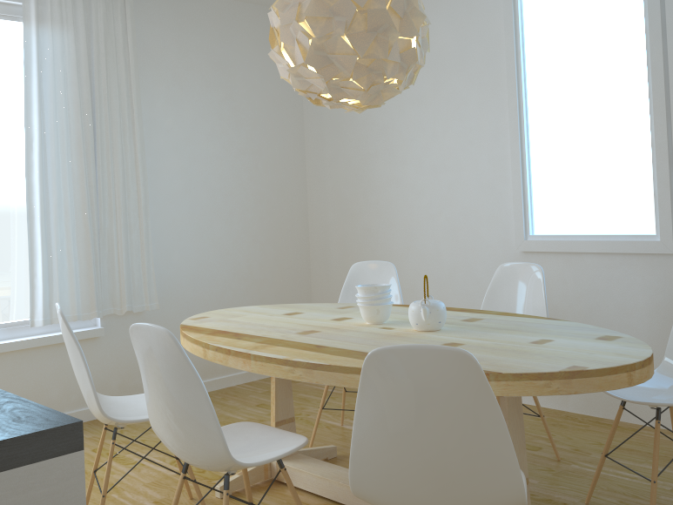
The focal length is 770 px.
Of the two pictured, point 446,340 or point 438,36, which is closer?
point 446,340

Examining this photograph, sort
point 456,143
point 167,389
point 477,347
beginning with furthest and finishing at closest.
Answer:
point 456,143
point 477,347
point 167,389

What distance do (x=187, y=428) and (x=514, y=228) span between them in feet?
8.82

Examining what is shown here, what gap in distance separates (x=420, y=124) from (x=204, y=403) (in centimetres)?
316

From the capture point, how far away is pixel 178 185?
5102 millimetres

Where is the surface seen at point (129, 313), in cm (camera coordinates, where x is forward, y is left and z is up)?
(489, 129, -37)

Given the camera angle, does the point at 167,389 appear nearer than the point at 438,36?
Yes

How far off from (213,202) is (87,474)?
6.85 ft

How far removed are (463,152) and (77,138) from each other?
233 centimetres

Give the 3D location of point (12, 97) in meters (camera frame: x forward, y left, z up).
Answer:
(4.45, 1.88, 0.90)

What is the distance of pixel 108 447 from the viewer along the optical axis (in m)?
4.19

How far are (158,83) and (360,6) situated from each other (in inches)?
104

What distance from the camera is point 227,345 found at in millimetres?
2881

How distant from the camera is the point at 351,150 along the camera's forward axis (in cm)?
548

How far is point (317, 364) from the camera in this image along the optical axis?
2484 millimetres

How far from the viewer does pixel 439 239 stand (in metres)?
4.96

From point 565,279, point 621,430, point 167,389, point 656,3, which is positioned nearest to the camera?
point 167,389

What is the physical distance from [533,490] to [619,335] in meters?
0.93

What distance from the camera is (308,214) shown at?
19.3 ft

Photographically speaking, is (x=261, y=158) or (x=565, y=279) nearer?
(x=565, y=279)

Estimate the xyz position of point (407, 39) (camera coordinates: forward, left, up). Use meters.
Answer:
(2.79, -0.26, 0.79)

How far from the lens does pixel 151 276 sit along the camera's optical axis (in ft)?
16.1

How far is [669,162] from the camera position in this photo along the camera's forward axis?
12.4 ft
